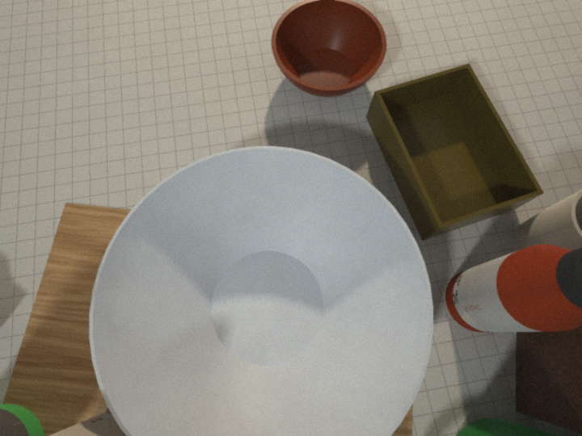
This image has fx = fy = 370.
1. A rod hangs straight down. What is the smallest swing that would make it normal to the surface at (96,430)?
~90 deg.
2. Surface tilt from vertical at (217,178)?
~41 deg.
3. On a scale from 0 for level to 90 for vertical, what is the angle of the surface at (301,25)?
~62 deg.
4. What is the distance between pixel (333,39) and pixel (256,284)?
~23.8 centimeters.
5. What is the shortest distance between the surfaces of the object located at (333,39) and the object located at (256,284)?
~7.1 centimeters.
